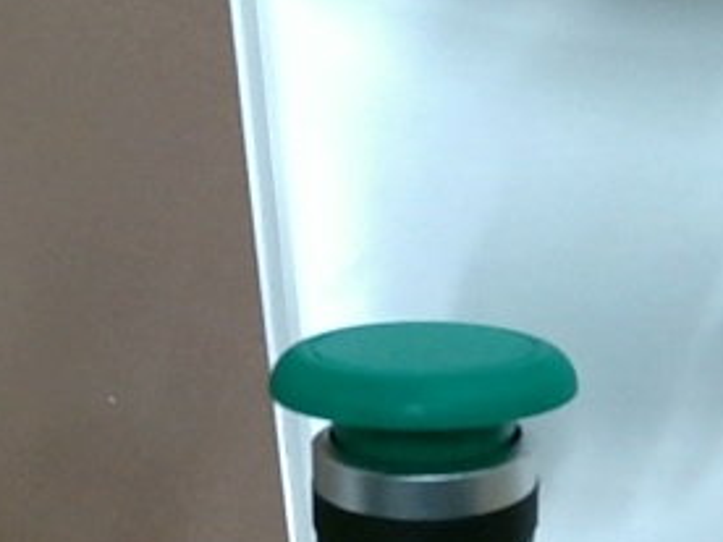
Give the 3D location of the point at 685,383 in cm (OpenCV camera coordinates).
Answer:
(8.3, 2.9, 25.1)

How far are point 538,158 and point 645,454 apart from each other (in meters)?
0.083

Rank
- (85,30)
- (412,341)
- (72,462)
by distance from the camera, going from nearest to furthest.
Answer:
(412,341) < (85,30) < (72,462)

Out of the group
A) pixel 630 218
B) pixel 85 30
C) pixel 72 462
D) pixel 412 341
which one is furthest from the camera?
pixel 72 462

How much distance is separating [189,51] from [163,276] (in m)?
0.061

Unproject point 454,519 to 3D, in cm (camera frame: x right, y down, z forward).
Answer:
(1.1, 3.0, 12.1)

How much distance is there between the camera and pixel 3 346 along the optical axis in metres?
0.302

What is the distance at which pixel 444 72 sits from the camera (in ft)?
0.796

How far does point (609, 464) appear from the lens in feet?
0.850

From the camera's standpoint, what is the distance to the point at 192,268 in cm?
28.7

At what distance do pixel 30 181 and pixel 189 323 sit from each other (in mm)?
56

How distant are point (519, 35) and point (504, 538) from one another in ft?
0.478

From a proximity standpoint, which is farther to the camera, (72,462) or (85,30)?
(72,462)

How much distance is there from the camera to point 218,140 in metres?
0.276

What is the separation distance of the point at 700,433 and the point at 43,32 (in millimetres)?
198

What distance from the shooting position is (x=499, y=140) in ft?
0.802

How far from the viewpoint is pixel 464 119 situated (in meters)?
0.245

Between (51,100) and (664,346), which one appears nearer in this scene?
(664,346)

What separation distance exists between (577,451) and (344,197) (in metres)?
0.089

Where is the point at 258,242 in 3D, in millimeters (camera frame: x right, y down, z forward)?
(-25, -7, 256)

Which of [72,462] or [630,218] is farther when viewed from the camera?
[72,462]

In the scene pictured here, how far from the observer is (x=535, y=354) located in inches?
5.05

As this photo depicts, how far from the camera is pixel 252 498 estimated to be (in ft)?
0.989
